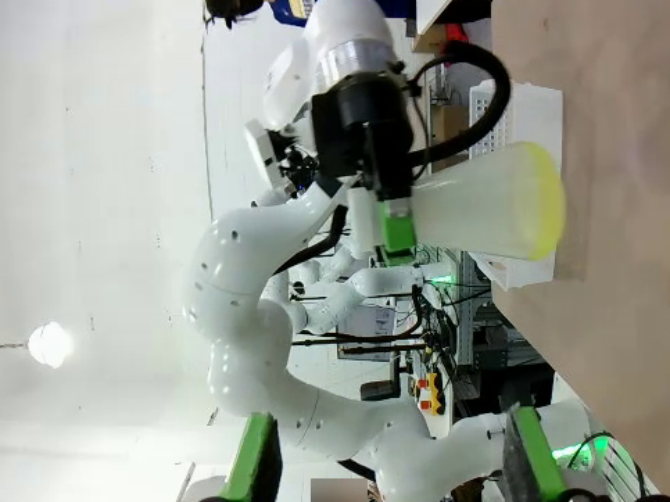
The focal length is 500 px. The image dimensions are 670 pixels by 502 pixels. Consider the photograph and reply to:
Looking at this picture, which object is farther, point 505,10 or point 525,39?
point 505,10

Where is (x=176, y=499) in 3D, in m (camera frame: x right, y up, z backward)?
(-1.094, -1.639, -2.980)

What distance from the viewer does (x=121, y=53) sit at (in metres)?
3.642

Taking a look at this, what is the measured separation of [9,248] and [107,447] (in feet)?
6.430

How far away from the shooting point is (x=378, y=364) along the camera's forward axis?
4367 millimetres

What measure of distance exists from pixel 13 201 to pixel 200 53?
6.745 feet

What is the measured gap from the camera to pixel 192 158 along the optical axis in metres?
3.931

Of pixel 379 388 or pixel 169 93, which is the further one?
pixel 379 388

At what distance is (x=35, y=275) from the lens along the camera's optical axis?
395.6cm

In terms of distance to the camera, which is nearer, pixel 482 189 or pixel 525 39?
pixel 482 189

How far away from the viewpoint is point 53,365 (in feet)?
13.431

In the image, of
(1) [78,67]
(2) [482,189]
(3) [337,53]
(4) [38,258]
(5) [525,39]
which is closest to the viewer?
(2) [482,189]

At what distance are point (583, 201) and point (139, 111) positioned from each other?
3.881m

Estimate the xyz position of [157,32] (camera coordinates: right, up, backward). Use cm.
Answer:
(-144.2, 176.8, -364.0)

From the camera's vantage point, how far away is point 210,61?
12.339ft

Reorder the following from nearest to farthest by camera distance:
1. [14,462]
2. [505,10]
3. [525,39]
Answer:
1. [525,39]
2. [505,10]
3. [14,462]

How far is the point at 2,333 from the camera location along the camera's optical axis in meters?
3.993

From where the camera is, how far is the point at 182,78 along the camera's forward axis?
3761mm

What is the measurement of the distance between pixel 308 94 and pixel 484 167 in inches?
8.32

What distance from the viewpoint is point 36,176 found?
12.388 feet

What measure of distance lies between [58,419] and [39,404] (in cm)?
38.7

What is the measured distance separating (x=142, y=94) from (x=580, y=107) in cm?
385.8

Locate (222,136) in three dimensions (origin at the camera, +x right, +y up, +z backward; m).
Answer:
(-0.906, 0.923, -3.919)
